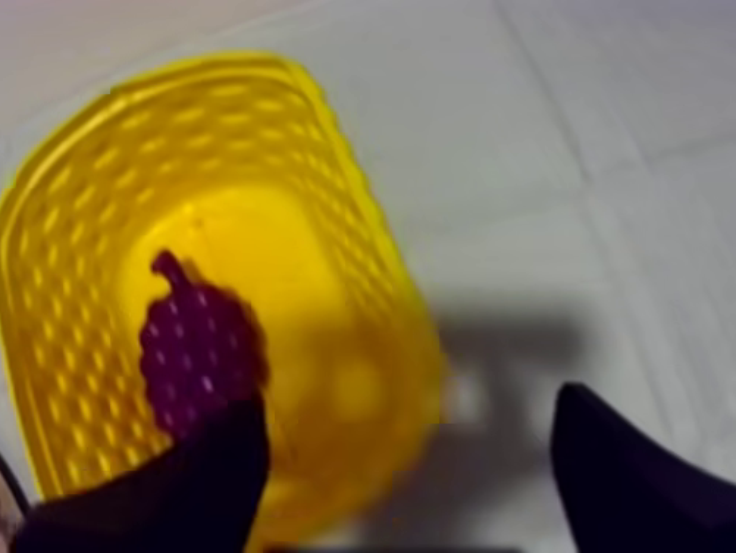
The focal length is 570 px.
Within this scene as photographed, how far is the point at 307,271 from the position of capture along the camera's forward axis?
323mm

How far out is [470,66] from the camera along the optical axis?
14.00 inches

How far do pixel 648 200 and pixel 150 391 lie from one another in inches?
12.00

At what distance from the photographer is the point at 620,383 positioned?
0.947 feet

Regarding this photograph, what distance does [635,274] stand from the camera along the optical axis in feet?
1.00

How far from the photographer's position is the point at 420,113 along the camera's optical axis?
34.8 cm

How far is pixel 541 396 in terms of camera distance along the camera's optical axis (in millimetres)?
292

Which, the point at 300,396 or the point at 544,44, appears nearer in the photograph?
the point at 300,396

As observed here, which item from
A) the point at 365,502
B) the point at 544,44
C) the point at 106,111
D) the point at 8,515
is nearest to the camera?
the point at 365,502

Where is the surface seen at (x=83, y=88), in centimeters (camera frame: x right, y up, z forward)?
(-22.2, 14.2, 38.4)

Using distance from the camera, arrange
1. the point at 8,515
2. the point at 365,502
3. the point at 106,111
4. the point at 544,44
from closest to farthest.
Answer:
the point at 365,502, the point at 106,111, the point at 8,515, the point at 544,44

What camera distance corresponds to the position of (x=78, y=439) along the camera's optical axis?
23.6cm

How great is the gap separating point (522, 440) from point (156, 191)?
0.25 meters

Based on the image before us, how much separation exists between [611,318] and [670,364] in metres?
0.04

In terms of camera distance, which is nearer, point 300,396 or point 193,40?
point 300,396

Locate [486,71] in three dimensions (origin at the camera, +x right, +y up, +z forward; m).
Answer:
(0.076, 0.135, 0.353)

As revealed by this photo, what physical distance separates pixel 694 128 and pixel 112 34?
43.7 centimetres

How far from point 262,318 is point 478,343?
12.0cm

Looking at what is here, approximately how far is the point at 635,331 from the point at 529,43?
206mm

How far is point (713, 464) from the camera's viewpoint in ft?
0.88

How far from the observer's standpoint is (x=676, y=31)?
0.35m

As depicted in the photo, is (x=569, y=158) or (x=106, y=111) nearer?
(x=106, y=111)

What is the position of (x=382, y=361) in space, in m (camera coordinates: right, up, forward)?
(0.008, -0.045, 0.304)
